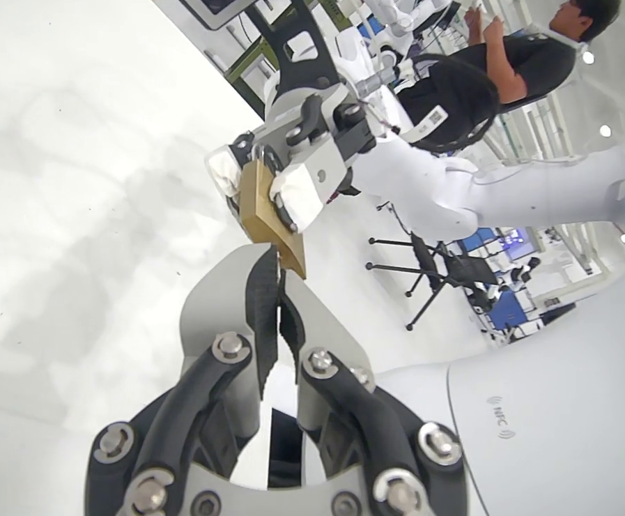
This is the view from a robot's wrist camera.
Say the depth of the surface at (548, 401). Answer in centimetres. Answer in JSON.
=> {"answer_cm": 28.9}
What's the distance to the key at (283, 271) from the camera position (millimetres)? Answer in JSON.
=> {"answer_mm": 126}
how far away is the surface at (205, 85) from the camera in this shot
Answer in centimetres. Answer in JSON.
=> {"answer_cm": 52.4}
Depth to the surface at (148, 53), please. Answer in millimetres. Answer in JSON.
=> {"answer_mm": 433}
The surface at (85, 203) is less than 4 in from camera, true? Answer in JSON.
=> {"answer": false}
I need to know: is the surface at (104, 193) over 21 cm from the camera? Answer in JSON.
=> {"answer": true}
